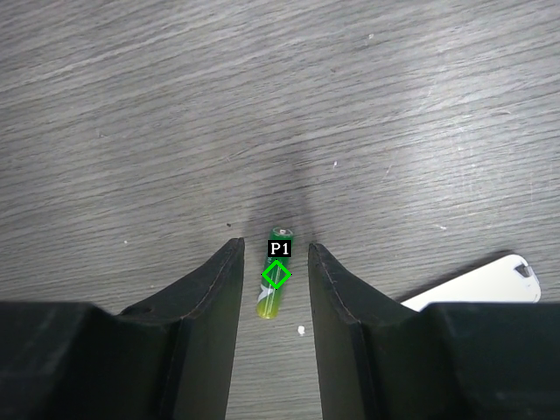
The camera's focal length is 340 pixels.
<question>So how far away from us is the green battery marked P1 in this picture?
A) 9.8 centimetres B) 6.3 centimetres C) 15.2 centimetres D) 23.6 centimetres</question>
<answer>C</answer>
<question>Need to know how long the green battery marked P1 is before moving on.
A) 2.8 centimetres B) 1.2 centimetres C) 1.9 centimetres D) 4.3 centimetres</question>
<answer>D</answer>
